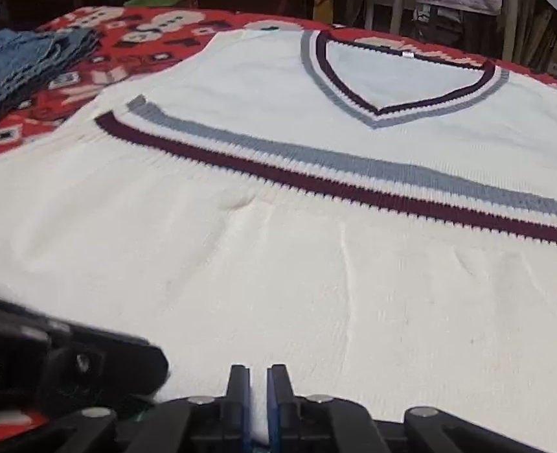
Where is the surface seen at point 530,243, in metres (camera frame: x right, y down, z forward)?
(0.132, 0.007, 0.228)

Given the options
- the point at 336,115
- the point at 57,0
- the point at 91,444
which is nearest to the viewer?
the point at 91,444

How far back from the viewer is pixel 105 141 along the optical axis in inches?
11.65

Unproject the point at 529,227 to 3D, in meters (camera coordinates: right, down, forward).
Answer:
(0.137, -0.001, 0.238)

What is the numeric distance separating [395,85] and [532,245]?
8.11 inches

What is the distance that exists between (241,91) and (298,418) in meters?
0.308

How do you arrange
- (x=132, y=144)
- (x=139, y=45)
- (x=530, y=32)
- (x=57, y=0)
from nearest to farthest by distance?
(x=132, y=144) < (x=139, y=45) < (x=530, y=32) < (x=57, y=0)

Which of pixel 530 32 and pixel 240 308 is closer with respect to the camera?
pixel 240 308

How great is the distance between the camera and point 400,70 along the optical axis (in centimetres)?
41.4

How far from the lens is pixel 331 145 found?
30.0cm

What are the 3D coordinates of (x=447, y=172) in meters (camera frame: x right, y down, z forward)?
(0.103, -0.034, 0.279)

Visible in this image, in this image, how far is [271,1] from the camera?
1698mm

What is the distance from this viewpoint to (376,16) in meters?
1.796

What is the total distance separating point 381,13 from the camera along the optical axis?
1778 mm

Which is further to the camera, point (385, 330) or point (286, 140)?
point (286, 140)

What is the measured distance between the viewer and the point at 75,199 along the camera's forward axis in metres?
0.252

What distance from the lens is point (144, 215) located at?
0.794 feet

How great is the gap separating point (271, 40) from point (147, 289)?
1.080 ft

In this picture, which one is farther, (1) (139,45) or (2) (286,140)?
(1) (139,45)

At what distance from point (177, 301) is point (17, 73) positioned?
1.036ft

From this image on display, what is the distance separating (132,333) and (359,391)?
0.093 meters

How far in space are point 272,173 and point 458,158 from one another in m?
0.122

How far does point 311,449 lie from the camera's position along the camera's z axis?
0.089 meters
